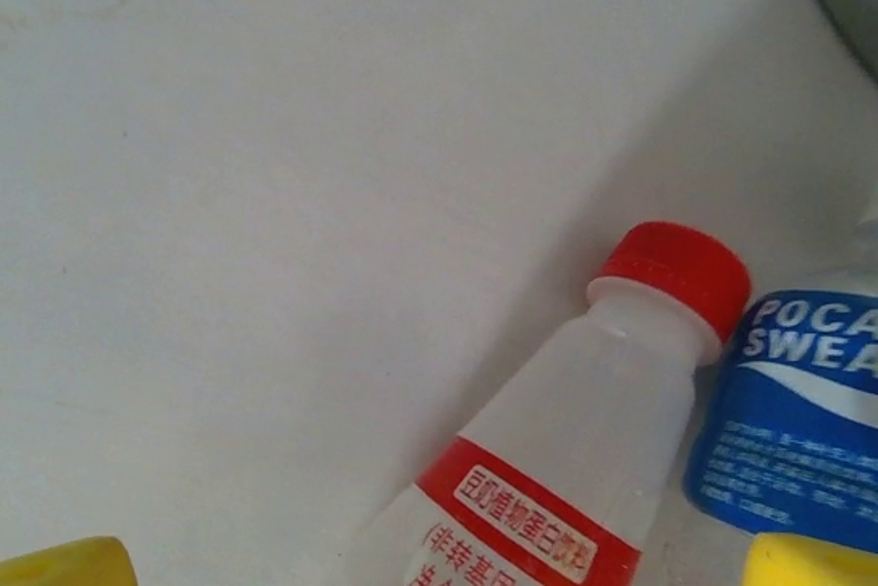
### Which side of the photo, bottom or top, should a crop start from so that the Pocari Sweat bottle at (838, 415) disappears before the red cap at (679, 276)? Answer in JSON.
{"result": "bottom"}

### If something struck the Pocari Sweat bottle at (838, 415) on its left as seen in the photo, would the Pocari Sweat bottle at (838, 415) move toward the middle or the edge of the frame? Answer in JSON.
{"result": "the edge"}

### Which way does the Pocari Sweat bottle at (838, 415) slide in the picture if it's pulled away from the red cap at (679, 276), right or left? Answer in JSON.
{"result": "right"}

